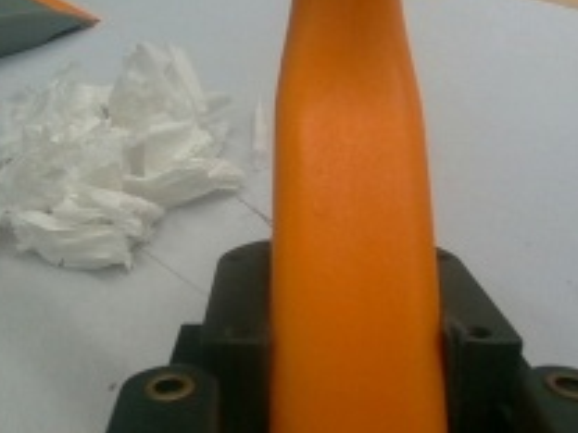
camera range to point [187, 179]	25 cm.
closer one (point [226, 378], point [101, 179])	Point [226, 378].
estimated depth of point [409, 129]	9 cm.
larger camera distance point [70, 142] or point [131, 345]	Point [70, 142].
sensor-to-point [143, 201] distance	24 cm.
